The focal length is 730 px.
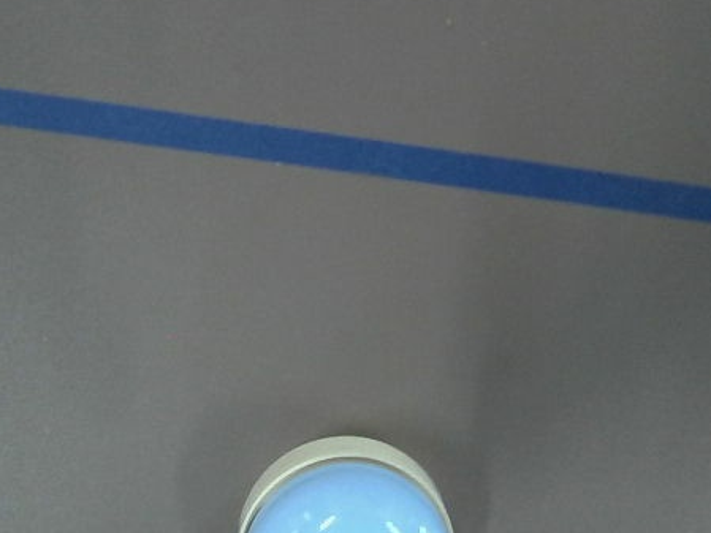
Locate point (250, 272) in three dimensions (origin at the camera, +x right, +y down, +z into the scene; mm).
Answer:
(-32, 2, 221)

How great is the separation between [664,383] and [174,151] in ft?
0.542

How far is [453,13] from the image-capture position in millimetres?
218

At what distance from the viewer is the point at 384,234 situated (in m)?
0.223

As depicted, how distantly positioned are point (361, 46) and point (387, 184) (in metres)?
0.040

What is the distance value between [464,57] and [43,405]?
0.164m

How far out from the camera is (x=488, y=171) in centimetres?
22.3

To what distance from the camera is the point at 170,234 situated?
21.8cm

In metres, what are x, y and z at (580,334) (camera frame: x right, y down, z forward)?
(0.069, 0.021, 0.230)

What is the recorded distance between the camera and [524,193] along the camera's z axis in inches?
8.82

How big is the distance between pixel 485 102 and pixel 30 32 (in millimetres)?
133

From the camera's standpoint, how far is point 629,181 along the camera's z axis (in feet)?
0.740

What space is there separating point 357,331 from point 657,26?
125mm

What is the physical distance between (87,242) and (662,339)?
0.177m

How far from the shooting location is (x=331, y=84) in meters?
0.217

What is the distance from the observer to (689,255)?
0.229m

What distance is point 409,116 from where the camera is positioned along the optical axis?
0.220 meters

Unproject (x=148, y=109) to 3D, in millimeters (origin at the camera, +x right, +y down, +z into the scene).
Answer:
(-61, -46, 213)
